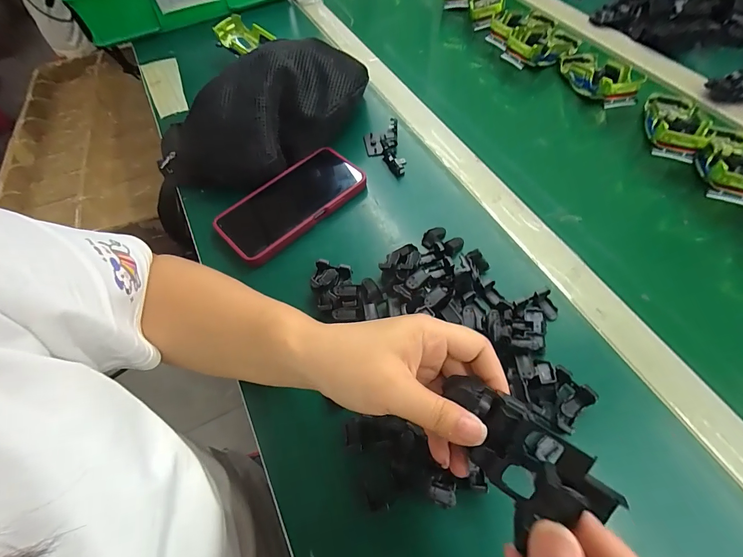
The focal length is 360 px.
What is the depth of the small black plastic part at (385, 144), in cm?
44.9
